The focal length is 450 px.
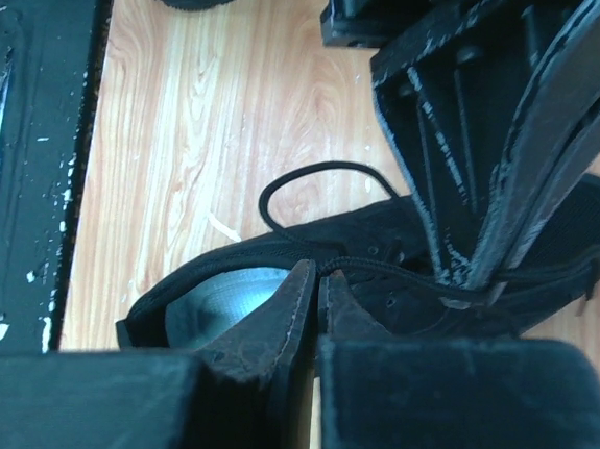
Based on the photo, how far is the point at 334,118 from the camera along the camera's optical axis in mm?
319

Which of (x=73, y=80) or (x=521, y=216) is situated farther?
(x=73, y=80)

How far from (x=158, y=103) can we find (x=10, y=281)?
0.17 metres

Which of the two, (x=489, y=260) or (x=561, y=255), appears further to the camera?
(x=561, y=255)

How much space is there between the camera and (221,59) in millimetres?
342

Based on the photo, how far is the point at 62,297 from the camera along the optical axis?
0.34 m

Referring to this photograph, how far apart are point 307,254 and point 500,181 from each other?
0.377 ft

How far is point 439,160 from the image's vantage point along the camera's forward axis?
0.14 m

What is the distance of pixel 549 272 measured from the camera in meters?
0.22

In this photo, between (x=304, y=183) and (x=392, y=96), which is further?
(x=304, y=183)

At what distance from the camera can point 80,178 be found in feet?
1.16

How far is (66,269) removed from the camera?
341mm

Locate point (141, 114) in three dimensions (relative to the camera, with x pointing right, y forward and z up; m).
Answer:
(-0.119, 0.347, 0.083)

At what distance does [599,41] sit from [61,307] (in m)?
0.36

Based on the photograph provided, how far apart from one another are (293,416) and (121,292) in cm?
28.8

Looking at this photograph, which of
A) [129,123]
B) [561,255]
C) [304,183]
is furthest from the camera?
[129,123]

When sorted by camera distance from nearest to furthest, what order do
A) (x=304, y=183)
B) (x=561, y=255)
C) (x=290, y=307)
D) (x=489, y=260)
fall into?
(x=290, y=307) < (x=489, y=260) < (x=561, y=255) < (x=304, y=183)

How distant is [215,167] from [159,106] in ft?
0.22

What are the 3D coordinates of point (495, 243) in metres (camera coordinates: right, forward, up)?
(0.056, 0.124, -0.005)

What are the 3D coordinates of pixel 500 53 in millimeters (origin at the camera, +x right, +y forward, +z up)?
(49, 105, 42)

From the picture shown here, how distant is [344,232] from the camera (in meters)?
0.22

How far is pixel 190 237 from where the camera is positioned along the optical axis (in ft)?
1.07

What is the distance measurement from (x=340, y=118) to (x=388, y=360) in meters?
0.30
